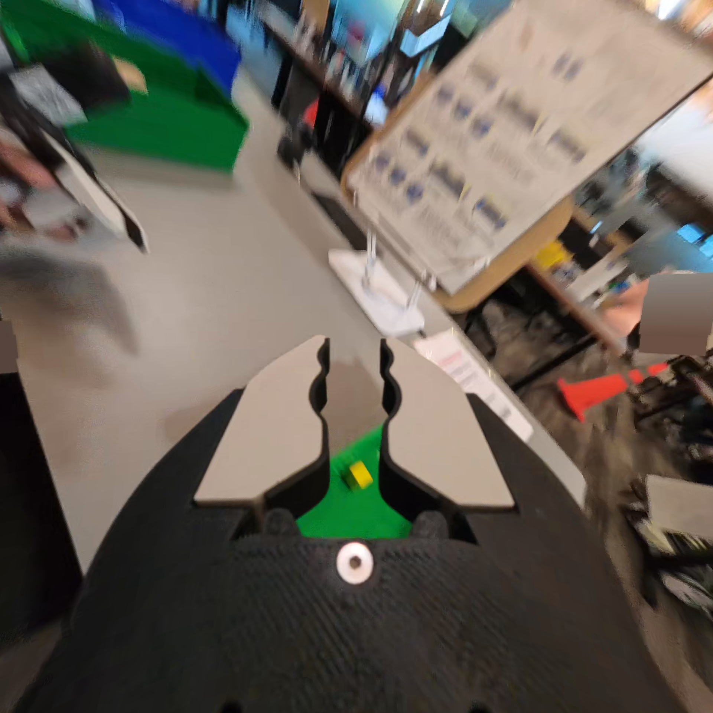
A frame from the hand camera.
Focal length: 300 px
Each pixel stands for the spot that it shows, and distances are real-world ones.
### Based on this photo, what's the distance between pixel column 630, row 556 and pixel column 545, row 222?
Approximately 2.41 m

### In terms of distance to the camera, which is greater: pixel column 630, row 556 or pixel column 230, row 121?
Pixel column 630, row 556

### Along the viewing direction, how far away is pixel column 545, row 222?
Approximately 0.44 m

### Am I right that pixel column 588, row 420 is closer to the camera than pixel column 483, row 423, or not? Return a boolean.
False

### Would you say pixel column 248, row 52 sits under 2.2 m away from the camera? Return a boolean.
False

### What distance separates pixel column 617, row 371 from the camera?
Approximately 4.50 m

